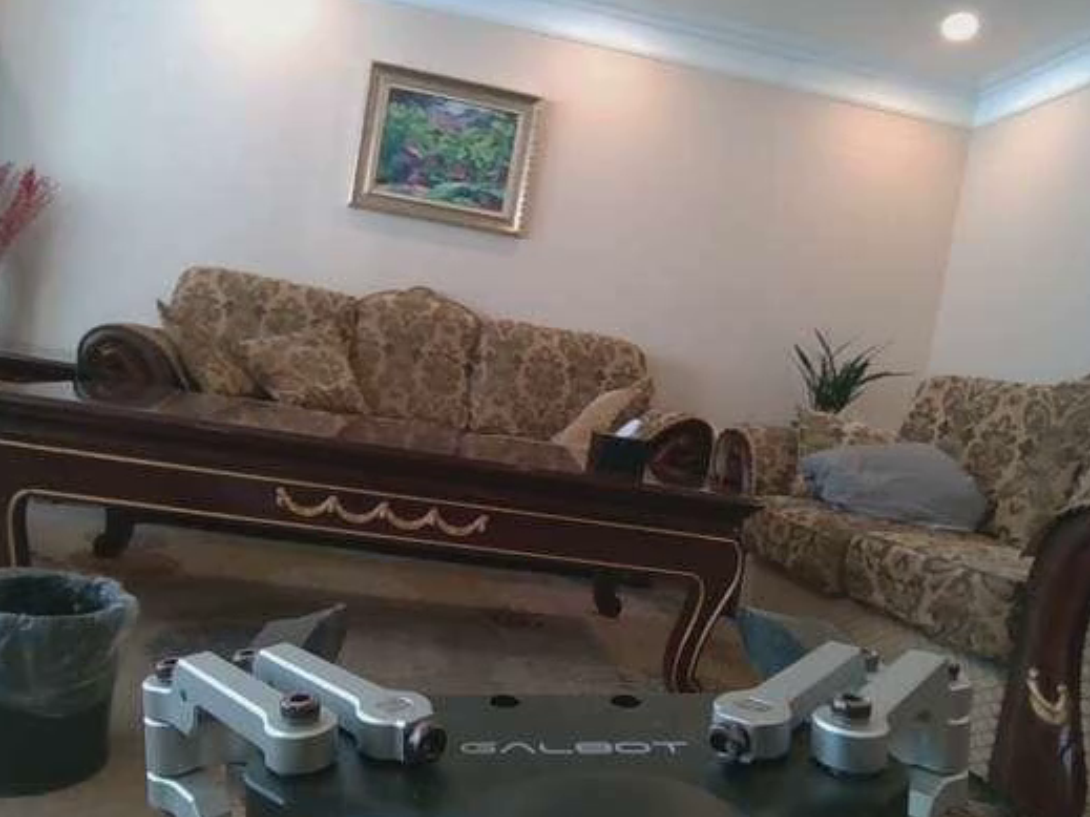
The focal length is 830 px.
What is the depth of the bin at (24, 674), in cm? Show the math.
Real size ≈ 34.3 cm
Opposite edges: (24, 568), (24, 794)
Size in pixels = 794 − 568 = 226 px
Distance from the camera = focal length × real size ÷ size in pixels = 830 × 34.3 ÷ 226 = 126.0 cm
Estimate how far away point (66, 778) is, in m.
1.203
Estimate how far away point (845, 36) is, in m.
3.811
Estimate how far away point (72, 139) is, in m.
3.552
